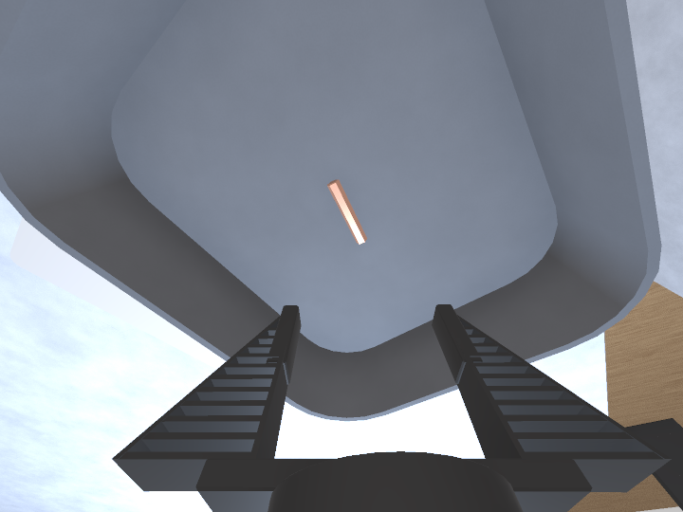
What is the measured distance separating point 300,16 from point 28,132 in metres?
0.15

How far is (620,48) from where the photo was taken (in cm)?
9.1

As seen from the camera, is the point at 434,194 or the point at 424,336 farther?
the point at 424,336

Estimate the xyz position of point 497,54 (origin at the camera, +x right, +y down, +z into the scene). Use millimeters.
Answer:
(90, -116, 145)

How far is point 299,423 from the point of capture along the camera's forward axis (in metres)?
0.36

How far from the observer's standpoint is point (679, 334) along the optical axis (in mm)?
1315

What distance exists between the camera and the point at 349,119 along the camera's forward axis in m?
0.16

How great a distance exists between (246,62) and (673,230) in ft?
2.71

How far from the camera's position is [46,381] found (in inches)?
12.75

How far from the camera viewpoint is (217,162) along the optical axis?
179mm

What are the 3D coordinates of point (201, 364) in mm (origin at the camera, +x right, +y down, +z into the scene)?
(-166, 129, 299)

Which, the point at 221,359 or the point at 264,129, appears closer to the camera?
the point at 264,129

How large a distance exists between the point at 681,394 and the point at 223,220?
2755 millimetres

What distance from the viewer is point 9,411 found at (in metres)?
0.36

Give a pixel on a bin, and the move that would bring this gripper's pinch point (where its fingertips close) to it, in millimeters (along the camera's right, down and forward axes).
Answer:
[368,98], offset (5, -126, 41)

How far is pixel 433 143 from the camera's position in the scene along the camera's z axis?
169mm

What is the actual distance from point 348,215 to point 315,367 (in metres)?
0.16

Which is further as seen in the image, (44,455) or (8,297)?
(44,455)
